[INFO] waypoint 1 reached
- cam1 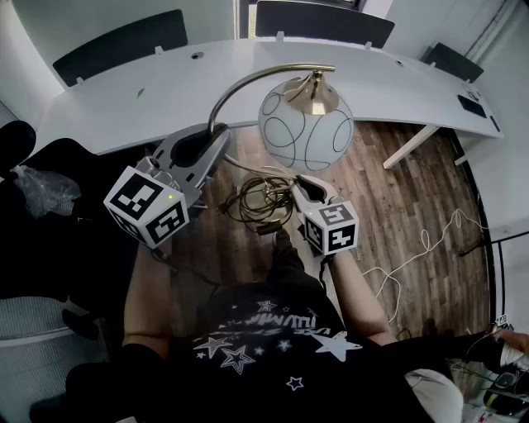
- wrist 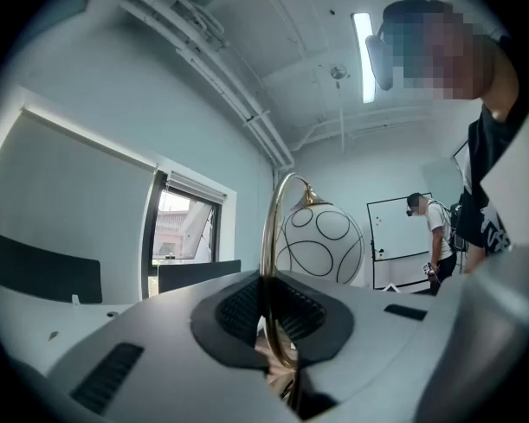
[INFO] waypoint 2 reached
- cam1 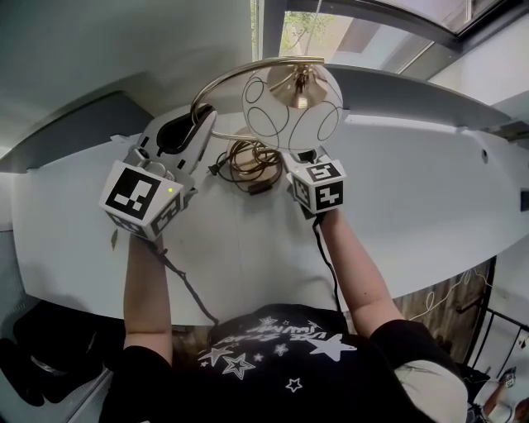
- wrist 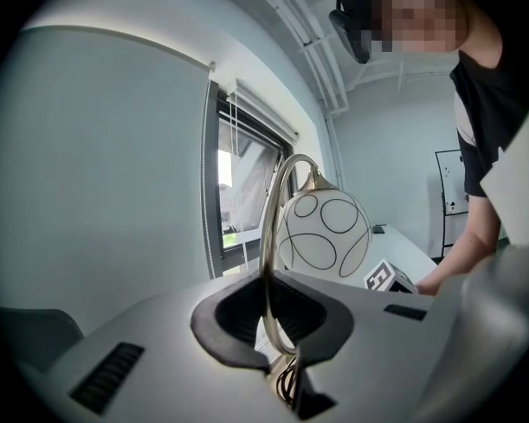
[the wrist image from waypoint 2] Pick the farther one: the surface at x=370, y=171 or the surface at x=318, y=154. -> surface at x=370, y=171
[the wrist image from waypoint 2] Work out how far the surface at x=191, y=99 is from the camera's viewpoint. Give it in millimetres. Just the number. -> 302
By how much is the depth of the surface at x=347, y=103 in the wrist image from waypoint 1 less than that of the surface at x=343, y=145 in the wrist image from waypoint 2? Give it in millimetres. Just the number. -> 516
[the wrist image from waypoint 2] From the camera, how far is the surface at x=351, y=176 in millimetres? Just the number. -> 1762
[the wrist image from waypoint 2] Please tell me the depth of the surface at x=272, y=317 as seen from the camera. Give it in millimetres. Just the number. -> 90
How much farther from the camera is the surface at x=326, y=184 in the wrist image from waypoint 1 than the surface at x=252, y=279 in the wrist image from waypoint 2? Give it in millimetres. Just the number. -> 1988
